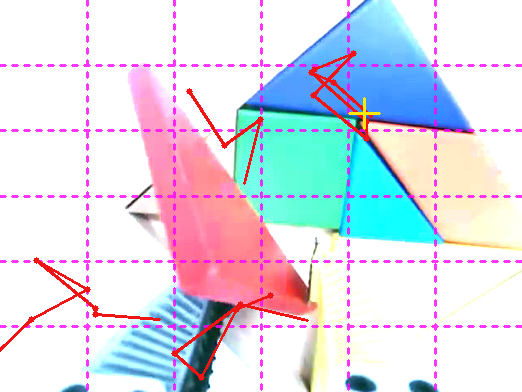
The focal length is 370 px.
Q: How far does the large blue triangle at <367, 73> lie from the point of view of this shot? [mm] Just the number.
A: 105
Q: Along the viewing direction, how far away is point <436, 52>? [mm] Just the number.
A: 104
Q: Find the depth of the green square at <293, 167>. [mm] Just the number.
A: 114
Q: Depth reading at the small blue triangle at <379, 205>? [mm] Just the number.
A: 116
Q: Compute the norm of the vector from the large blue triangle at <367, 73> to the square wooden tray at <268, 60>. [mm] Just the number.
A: 28
